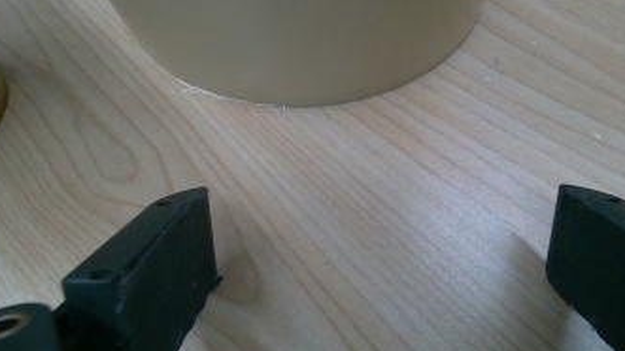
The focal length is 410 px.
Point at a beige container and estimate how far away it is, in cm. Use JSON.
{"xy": [303, 29], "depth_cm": 9.8}
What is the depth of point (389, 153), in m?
0.117
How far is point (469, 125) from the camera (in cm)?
12.1
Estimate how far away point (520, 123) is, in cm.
12.1
